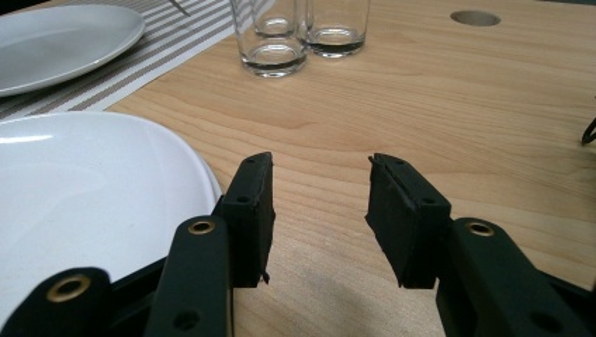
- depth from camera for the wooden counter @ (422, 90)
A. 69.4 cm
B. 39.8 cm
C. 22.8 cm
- C. 22.8 cm
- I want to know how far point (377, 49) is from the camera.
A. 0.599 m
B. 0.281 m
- B. 0.281 m
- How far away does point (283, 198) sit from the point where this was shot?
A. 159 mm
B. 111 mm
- A. 159 mm
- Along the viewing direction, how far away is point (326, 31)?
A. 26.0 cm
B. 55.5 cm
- A. 26.0 cm
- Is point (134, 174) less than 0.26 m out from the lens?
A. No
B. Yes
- B. Yes
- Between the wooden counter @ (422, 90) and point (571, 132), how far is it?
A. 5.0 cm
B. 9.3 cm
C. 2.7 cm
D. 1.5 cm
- B. 9.3 cm
